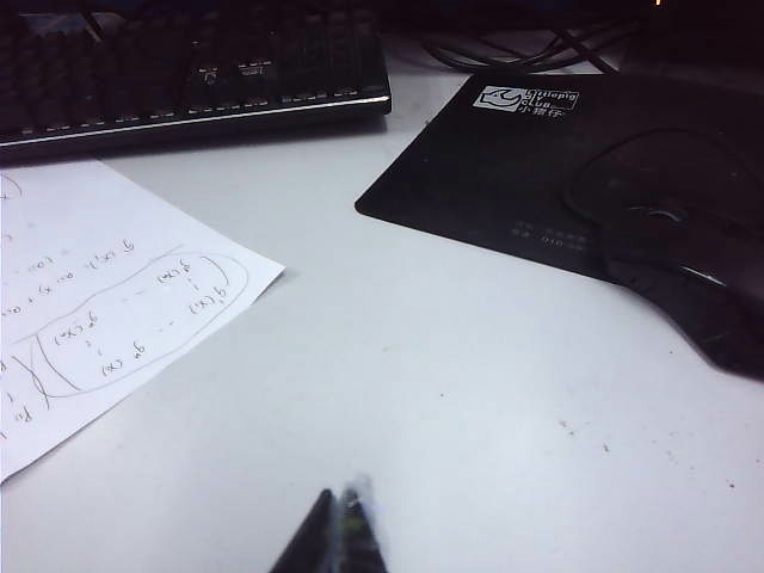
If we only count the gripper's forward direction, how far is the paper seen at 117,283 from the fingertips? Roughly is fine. Roughly 18 cm ahead of the tips.
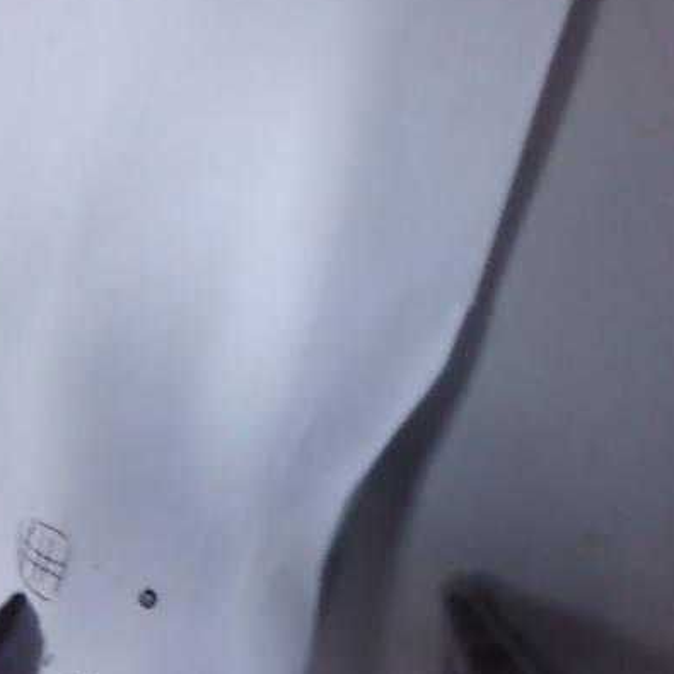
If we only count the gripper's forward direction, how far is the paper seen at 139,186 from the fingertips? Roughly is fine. Roughly 5 cm ahead of the tips.
